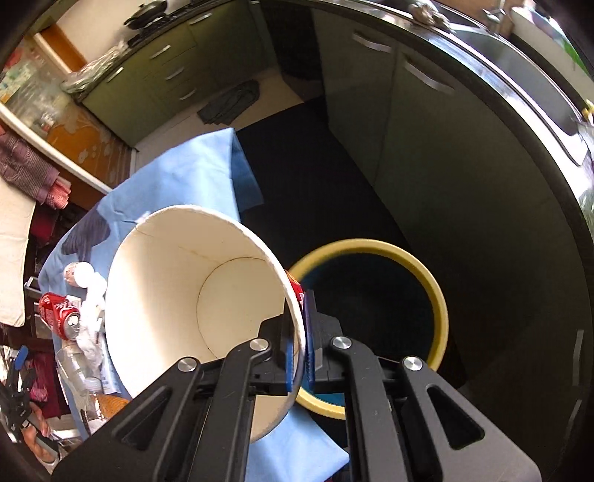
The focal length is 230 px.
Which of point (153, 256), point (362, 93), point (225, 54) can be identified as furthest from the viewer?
point (225, 54)

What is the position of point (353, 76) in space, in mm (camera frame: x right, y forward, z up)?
(186, 552, 526)

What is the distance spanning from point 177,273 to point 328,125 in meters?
1.13

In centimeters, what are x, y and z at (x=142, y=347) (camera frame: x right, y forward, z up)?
(-10.4, 12.1, -7.1)

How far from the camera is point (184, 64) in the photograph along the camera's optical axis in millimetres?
1036

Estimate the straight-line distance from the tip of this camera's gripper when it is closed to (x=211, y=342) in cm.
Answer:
8.4

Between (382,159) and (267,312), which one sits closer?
(267,312)

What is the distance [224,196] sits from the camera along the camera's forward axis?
296mm

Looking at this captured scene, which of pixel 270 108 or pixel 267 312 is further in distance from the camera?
pixel 270 108

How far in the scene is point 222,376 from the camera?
61 mm

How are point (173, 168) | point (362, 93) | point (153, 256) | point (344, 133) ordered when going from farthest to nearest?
point (344, 133)
point (362, 93)
point (173, 168)
point (153, 256)

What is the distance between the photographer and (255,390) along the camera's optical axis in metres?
0.07

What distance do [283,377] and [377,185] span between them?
0.93 m

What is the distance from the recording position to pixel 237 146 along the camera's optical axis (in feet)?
1.24

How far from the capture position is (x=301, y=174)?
40.83 inches

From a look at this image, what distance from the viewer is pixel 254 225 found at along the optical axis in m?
1.02

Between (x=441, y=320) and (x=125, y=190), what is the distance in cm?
49.7

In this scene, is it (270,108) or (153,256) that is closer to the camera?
(153,256)

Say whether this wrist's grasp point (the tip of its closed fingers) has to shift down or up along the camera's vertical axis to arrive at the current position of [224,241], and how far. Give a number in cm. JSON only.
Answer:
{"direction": "up", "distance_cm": 3.9}

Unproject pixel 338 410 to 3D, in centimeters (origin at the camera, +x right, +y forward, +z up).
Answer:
(5.3, 21.9, -20.0)

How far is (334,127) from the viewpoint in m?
0.99

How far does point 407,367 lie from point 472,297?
668 mm

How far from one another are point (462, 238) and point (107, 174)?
182.3 cm

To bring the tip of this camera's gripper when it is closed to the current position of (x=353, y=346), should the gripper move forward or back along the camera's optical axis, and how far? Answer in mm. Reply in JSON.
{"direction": "back", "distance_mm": 54}

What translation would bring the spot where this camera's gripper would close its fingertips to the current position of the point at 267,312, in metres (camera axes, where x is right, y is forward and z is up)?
(-0.020, 0.025, -0.010)

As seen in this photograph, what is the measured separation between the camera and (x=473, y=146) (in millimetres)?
300

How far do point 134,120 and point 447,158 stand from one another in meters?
1.90
